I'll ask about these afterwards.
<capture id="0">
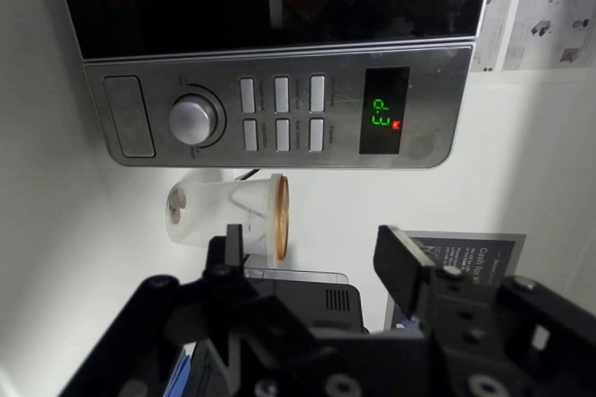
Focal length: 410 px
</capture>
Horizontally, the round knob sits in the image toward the left.
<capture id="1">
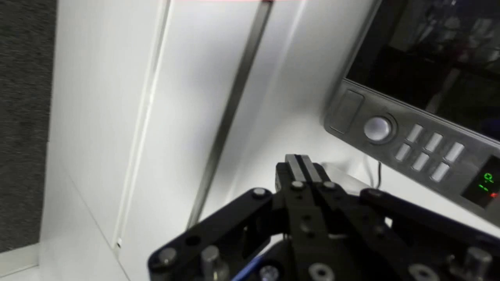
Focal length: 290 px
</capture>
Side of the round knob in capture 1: right.
